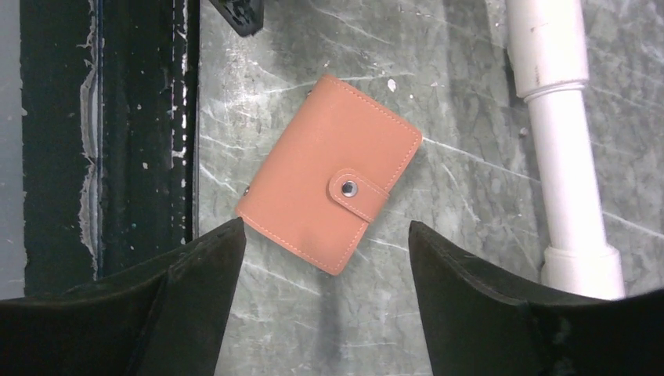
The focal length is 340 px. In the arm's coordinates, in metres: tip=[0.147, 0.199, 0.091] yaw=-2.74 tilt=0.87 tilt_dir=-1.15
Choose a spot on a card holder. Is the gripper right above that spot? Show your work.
Card holder: pixel (316, 193)
Where the gripper would land: (332, 217)
Gap right in the image ≈ -0.009 m
Gap up in the image ≈ 0.014 m
Image right, in the arm's axes = (cos(yaw), sin(yaw)) = (cos(-2.74), sin(-2.74)) = (-0.920, -0.391)
Image up, in the arm's axes = (-sin(yaw), cos(yaw)) = (0.391, -0.920)
Move = gap right * image right + gap up * image up = -0.009 * (-0.920, -0.391) + 0.014 * (0.391, -0.920) = (0.014, -0.009) m
Goal = tip + move = (0.147, 0.199) + (0.014, -0.009) = (0.161, 0.190) m
Distance to move = sqrt(0.014^2 + (-0.009)^2) = 0.017 m
Lined up (within 0.02 m)? 0.017 < 0.02, so yes
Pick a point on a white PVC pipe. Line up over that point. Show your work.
White PVC pipe: pixel (582, 270)
Where the gripper would land: (332, 217)
Gap right in the image ≈ 0.130 m
Gap up in the image ≈ -0.025 m
Image right, in the arm's axes = (cos(yaw), sin(yaw)) = (cos(-2.74), sin(-2.74)) = (-0.920, -0.391)
Image up, in the arm's axes = (-sin(yaw), cos(yaw)) = (0.391, -0.920)
Move = gap right * image right + gap up * image up = 0.130 * (-0.920, -0.391) + (-0.025) * (0.391, -0.920) = (-0.129, -0.028) m
Goal = tip + move = (0.147, 0.199) + (-0.129, -0.028) = (0.018, 0.171) m
Distance to move = sqrt((-0.129)^2 + (-0.028)^2) = 0.132 m
Lined up before moving (within 0.02 m)? 0.132 >= 0.02, so no
